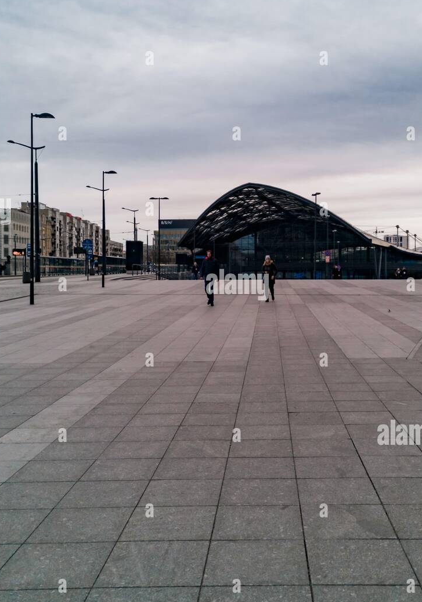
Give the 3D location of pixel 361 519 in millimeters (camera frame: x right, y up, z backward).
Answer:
(1092, -1582, -4044)

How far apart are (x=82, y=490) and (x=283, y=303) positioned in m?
19.0

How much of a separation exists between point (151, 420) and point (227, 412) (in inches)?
37.8

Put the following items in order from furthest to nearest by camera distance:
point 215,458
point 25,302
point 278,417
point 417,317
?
point 25,302
point 417,317
point 278,417
point 215,458

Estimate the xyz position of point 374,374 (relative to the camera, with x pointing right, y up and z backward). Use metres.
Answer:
(2.71, -1.22, -9.31)

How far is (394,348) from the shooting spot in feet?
38.9

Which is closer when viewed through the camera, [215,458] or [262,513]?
[262,513]

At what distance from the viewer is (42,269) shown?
80021 mm

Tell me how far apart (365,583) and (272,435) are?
2.85m

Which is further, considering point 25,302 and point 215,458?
point 25,302

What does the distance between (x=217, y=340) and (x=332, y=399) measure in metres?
5.94

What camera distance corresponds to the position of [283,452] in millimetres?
5550

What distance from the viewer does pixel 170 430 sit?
6.37 m

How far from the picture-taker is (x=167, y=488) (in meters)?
4.73

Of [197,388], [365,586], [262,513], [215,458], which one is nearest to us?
[365,586]

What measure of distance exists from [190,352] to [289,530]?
8009 millimetres

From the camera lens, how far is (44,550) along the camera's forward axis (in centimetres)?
378

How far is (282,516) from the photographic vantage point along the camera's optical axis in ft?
13.6

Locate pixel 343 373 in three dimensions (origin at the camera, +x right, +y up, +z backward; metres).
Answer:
(2.21, -1.21, -9.41)

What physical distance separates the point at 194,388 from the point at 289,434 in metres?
2.65

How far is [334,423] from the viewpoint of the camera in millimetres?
6504

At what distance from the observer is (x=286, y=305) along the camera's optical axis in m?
22.1

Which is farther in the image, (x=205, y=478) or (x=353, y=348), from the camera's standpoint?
(x=353, y=348)
